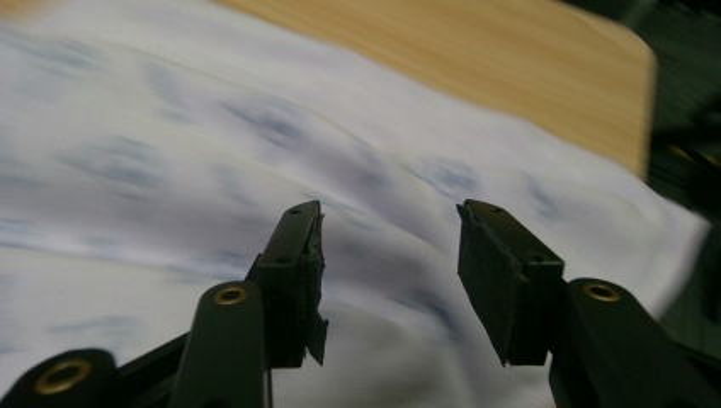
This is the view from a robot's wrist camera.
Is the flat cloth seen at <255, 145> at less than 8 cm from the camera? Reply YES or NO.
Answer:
NO
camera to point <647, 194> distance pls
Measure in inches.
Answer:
7.6 in
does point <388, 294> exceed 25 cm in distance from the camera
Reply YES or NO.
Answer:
NO
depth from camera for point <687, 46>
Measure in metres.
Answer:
1.237 m
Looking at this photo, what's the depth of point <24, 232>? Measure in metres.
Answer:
0.143 m
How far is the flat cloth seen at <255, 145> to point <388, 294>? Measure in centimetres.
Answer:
9.3 cm
